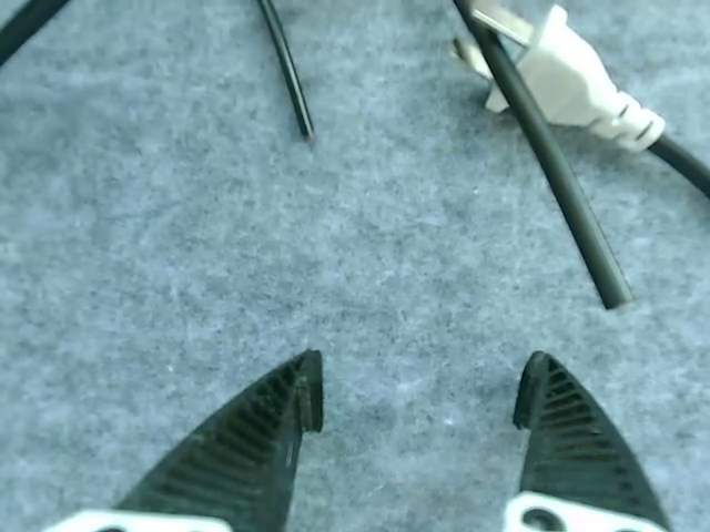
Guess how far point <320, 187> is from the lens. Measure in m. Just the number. 0.125
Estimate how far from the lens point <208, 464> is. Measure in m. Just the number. 0.087
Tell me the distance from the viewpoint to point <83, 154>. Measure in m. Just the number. 0.127
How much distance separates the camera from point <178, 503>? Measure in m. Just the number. 0.079
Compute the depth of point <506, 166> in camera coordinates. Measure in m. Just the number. 0.124
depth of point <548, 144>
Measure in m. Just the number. 0.100
